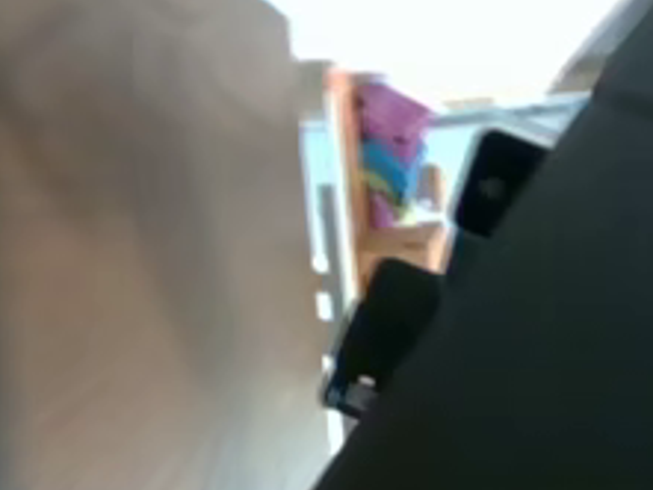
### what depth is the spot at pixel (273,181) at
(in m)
Roughly 0.846 metres.

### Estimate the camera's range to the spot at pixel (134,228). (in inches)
Around 19.0 inches.

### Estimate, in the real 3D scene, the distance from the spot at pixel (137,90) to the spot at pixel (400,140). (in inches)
roughly 42.0 inches

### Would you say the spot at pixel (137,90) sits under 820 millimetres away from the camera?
Yes.

